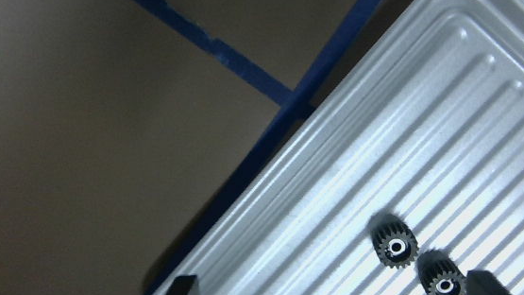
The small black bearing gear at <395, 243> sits 82 millimetres from the gripper's fingertips.
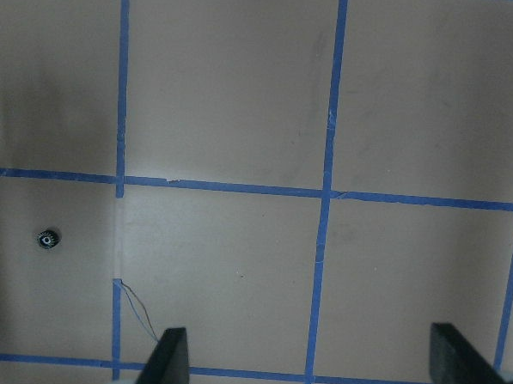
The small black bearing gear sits 428 millimetres from the gripper's fingertips.
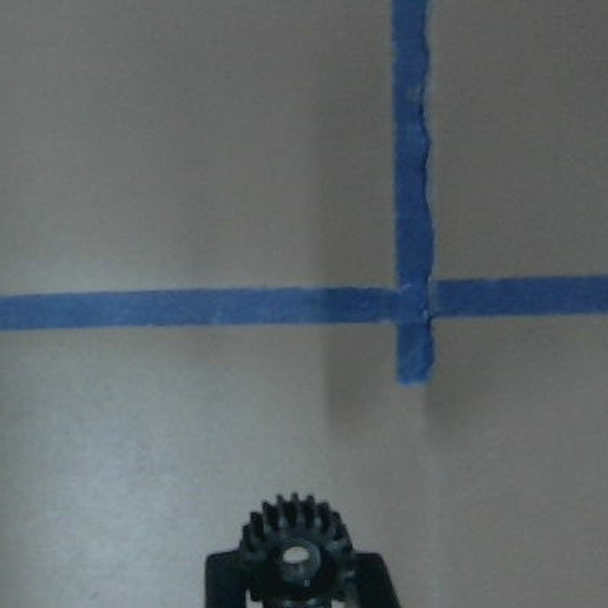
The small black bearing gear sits 9 millimetres from the gripper's fingertips.
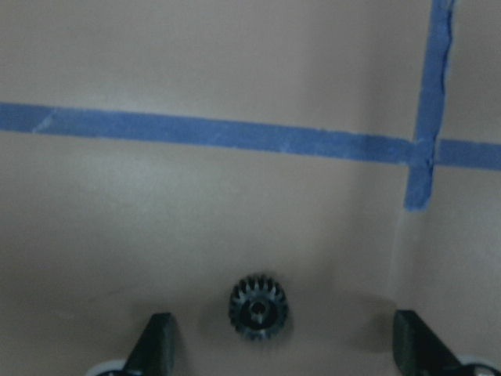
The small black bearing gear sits 31 millimetres from the gripper's fingertips.
